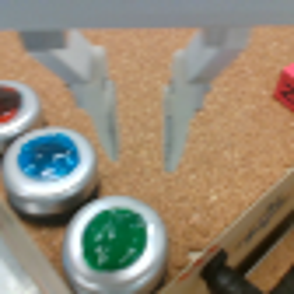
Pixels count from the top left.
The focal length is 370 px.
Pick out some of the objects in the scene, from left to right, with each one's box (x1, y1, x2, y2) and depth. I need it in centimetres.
- silver green round container: [0, 80, 42, 154]; 30.3 cm
- silver green round container: [4, 126, 98, 217]; 25.8 cm
- silver green round container: [63, 196, 168, 294]; 22.4 cm
- black plastic part: [203, 252, 262, 294]; 31.7 cm

